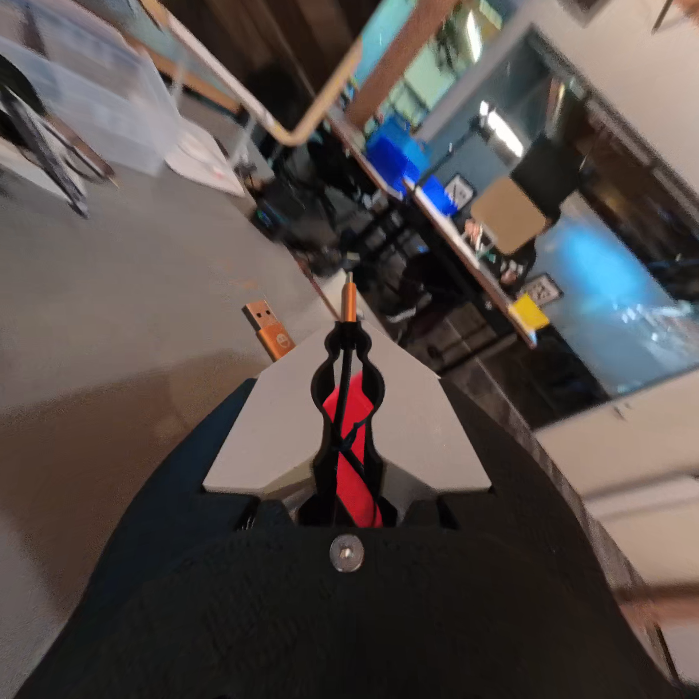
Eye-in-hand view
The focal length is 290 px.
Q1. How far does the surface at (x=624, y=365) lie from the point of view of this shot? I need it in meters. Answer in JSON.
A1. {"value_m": 3.16}

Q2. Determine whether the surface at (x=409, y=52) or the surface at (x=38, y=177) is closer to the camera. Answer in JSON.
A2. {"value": "surface at (x=38, y=177)"}

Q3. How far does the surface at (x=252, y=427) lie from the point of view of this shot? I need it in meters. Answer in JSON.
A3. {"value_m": 0.08}

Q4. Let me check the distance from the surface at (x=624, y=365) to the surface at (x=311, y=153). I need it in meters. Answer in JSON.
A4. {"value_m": 3.82}

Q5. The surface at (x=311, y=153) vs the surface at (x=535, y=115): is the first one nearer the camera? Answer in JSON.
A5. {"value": true}

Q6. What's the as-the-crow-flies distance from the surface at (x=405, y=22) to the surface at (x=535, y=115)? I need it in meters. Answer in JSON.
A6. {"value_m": 1.75}

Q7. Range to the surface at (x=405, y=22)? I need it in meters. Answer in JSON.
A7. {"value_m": 2.29}

